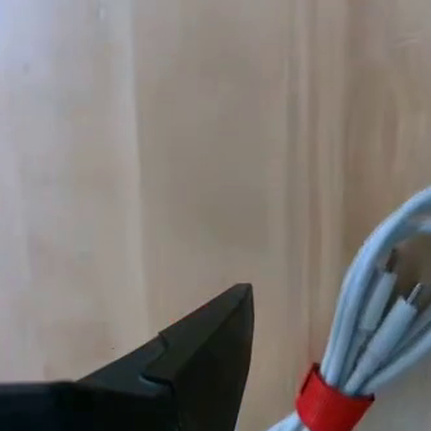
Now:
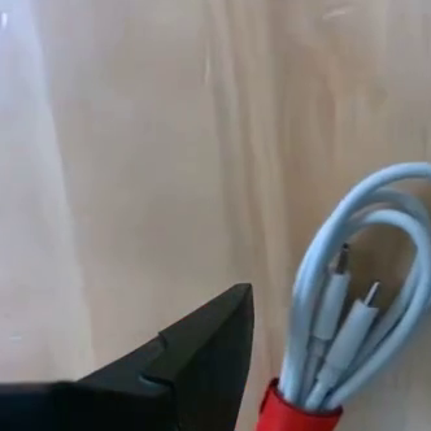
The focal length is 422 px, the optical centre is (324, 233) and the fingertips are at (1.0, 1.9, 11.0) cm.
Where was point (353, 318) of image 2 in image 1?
[395, 313]
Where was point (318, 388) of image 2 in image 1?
[357, 374]
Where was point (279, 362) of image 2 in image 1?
[322, 350]
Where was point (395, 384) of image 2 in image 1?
[425, 377]
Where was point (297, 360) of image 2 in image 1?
[341, 348]
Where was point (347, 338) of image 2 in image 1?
[387, 330]
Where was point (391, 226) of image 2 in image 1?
out of view
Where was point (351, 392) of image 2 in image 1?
[384, 381]
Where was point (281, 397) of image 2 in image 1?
[322, 380]
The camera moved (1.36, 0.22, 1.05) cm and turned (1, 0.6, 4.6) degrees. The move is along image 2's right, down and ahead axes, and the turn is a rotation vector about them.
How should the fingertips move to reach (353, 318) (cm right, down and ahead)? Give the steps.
Same point in image 1: (395, 313)
Lens distortion: small
Without the rotation = (395, 313) rotated by (-1, -0.6, -4.6) degrees = (397, 315)
Parallax in x = 397 - 353 = 44 px
Pixels from centre = 397 - 324 = 73 px
Depth = (focal length · move right - pixels from centre · move ahead) / parallax = (422 · 1.36 - 73 · 1.05) / 44 = (573.92 - 76.65) / 44 = 497.27 / 44 = 11.3 cm
Right of the camera = (x - centre x) · depth / focal length = (353 - 324) · 11.3 / 422 = 0.8 cm
Down from the camera = (y - centre y) · depth / focal length = (318 - 233) · 11.3 / 422 = 2.3 cm
From the fingertips = (right, down, depth) - fingertips = (0.8, 2.3, 11.3) - (1.0, 1.9, 11.0) = (-0.2, 0.4, 0.3) cm
Is that point where the fingertips would close? yes
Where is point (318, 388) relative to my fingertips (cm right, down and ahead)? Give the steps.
Same point in image 1: (357, 374)
Lens distortion: small
Without the rotation = (357, 374) rotated by (-1, -0.6, -4.6) degrees = (364, 379)
Parallax in x = 364 - 318 = 46 px
Pixels from centre = 364 - 324 = 40 px
Depth = (focal length · move right - pixels from centre · move ahead) / parallax = (422 · 1.36 - 40 · 1.05) / 46 = (573.92 - 42) / 46 = 531.92 / 46 = 11.6 cm
Right of the camera = (x - centre x) · depth / focal length = (318 - 324) · 11.6 / 422 = -0.2 cm
Down from the camera = (y - centre y) · depth / focal length = (388 - 233) · 11.6 / 422 = 4.3 cm
From the fingertips = (right, down, depth) - fingertips = (-0.2, 4.3, 11.6) - (1.0, 1.9, 11.0) = (-1.2, 2.4, 0.6) cm
Is that point where the fingertips would close? no
